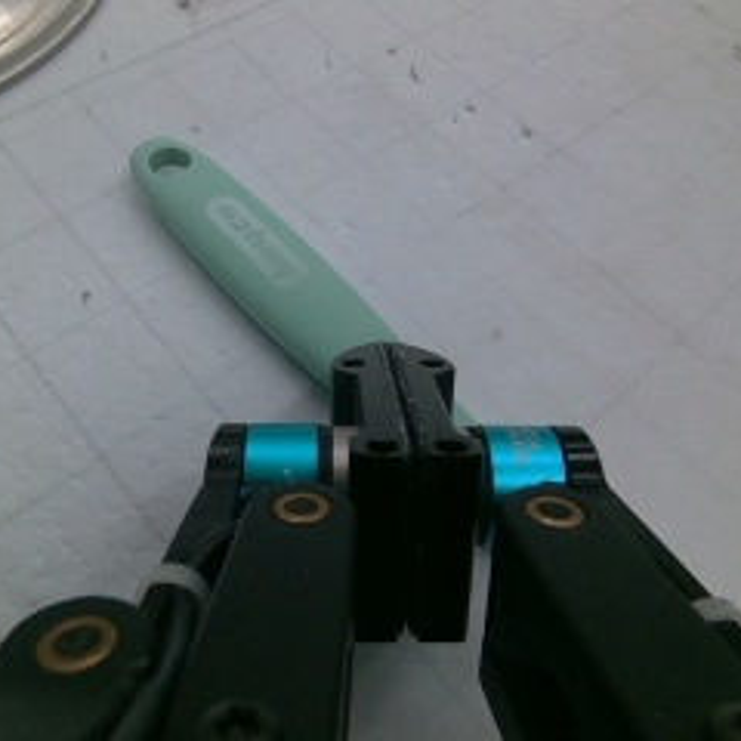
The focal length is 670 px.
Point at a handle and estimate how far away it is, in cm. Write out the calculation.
Location: (257, 245)
Edge pixels: (222, 288), (285, 225)
Span in pixels = √((285 - 222)² + (288 - 225)²) = 89 px
Real span ≈ 1.7 cm
Depth = focal length × real span / span in pixels = 670 × 1.7 / 89 = 12.8 cm
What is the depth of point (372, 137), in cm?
14.7
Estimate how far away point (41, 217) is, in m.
0.129
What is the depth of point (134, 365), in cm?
11.5
